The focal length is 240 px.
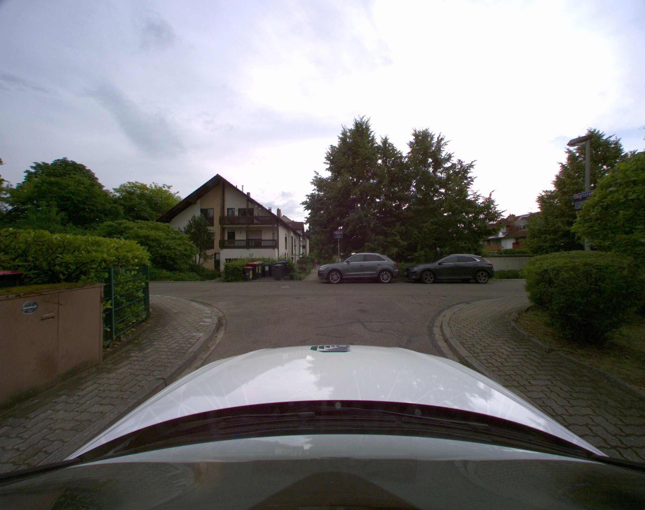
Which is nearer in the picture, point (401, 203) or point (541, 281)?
point (541, 281)

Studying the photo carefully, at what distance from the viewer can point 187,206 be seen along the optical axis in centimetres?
2997

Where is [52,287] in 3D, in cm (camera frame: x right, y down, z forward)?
(-304, 37, 267)

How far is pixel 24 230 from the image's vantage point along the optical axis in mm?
3117

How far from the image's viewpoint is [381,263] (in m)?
12.5

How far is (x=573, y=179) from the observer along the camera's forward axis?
17.9m

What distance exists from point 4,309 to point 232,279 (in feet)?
42.2

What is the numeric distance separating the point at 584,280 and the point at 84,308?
22.9 ft

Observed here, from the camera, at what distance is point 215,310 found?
6.62 m

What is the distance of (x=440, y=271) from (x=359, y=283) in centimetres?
409

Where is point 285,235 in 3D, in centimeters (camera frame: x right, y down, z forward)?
(-627, -275, 3644)

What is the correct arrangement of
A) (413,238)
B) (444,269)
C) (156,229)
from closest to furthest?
(444,269) → (413,238) → (156,229)

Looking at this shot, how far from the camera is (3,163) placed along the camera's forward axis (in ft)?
8.07

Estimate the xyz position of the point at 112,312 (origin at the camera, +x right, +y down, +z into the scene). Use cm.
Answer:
(-312, 85, 351)

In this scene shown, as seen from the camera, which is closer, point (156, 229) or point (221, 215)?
point (156, 229)

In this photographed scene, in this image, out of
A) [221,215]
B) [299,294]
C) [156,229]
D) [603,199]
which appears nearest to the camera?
[603,199]

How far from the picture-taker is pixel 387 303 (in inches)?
288

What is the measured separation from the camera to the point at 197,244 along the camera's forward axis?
23.6 meters

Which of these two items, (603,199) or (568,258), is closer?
(603,199)

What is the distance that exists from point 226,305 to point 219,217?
84.4 ft

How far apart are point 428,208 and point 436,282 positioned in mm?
6955

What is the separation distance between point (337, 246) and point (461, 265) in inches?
342

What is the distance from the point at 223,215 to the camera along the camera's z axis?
29.7 meters
